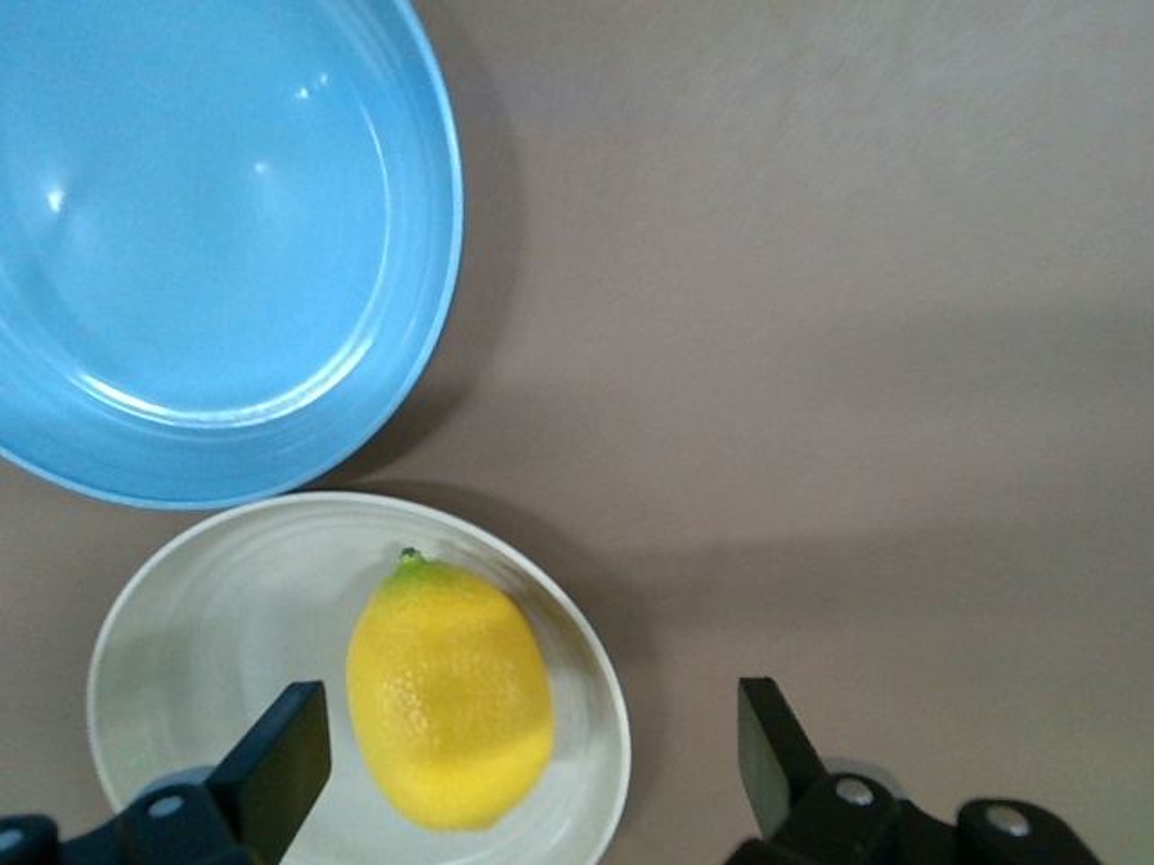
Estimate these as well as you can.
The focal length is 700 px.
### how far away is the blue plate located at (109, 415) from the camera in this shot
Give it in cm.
24.4cm, roughly.

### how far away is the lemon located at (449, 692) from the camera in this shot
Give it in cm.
21.5cm, roughly.

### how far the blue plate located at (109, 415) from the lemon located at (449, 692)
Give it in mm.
Just about 156mm.

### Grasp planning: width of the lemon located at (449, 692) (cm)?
6.5cm, roughly.

